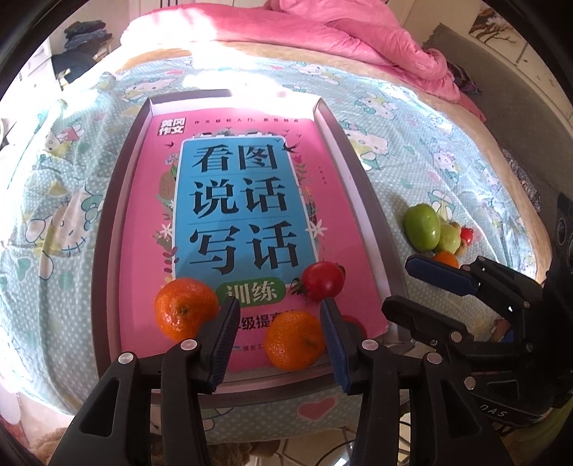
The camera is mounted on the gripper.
<question>A helper must lay a rope straight from the camera to one object. Which requires the longest rope, the orange at (x=292, y=341) or the book?</question>
<answer>the book</answer>
<question>With a depth crop keeping only points closer than some threshold, which of the orange at (x=292, y=341) or the book could be kept while the other is removed?</question>
<answer>the orange</answer>
<question>A hand reaching in from which edge of the photo is less likely to knock the tray at (x=107, y=251), left or right?</question>
<answer>right</answer>
